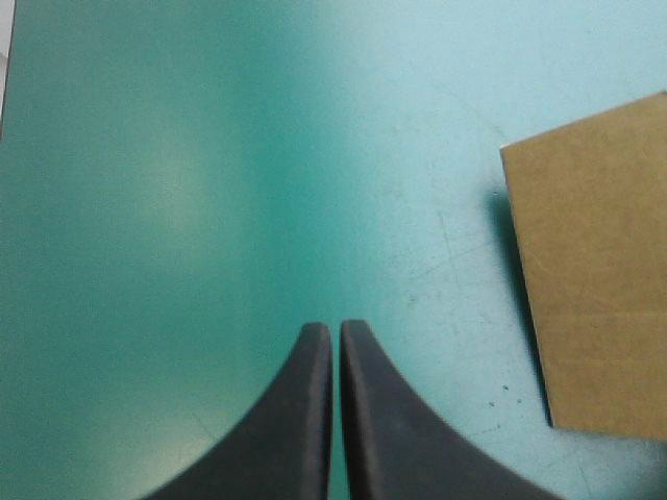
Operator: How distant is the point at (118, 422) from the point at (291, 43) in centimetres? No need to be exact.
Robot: Straight line: 31 centimetres.
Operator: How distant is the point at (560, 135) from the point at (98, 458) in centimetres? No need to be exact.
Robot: Straight line: 34 centimetres.
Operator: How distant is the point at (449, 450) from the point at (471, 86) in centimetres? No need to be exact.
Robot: Straight line: 37 centimetres.
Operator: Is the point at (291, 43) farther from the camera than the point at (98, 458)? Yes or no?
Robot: Yes
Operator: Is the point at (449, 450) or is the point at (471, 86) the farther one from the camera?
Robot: Probably the point at (471, 86).
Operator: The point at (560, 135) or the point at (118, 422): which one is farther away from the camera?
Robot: The point at (118, 422), by depth.
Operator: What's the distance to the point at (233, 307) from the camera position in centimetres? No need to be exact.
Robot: 36 centimetres or so.
